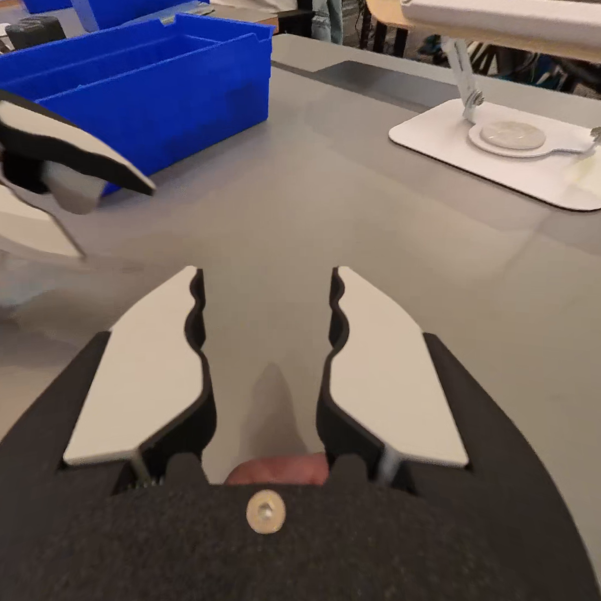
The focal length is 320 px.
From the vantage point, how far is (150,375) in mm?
74

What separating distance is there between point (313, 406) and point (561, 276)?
21.1 centimetres

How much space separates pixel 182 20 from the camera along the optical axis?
17.51 inches

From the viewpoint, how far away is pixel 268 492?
5.2 centimetres

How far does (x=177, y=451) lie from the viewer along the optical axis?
0.067 metres

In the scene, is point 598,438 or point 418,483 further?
point 598,438

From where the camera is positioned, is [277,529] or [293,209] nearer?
[277,529]

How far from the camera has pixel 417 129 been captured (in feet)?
1.321

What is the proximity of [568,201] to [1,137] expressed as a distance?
0.429m

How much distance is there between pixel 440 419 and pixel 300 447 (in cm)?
11.9

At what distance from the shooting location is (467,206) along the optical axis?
309mm

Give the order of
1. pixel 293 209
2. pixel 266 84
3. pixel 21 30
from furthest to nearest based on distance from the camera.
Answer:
pixel 21 30 → pixel 266 84 → pixel 293 209

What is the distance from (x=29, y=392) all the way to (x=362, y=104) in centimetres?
51.5

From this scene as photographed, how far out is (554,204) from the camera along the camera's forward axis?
12.05 inches

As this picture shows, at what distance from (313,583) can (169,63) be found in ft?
1.283

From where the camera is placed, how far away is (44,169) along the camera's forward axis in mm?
182

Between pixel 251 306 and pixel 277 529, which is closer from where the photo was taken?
pixel 277 529

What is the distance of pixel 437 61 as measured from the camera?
2.794 m

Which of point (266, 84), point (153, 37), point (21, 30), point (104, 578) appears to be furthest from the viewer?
point (21, 30)

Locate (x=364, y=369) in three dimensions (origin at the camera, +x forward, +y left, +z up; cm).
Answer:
(8.1, -1.5, -1.7)

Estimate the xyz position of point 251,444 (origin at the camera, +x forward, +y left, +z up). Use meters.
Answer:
(0.173, 0.028, -0.079)

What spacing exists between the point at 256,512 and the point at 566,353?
23.3 cm

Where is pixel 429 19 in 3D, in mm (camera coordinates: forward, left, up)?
(281, -108, 242)
